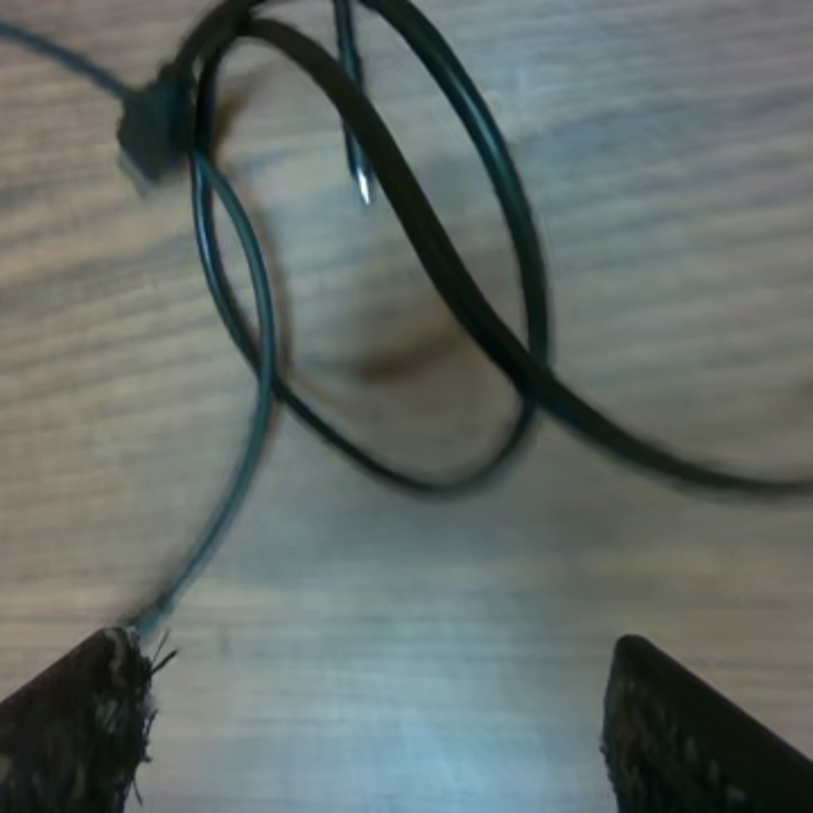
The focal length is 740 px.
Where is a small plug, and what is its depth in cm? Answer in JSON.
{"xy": [154, 127], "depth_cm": 19.6}
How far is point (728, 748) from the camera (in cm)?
6.5
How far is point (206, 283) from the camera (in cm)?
20.3
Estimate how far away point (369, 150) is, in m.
0.191
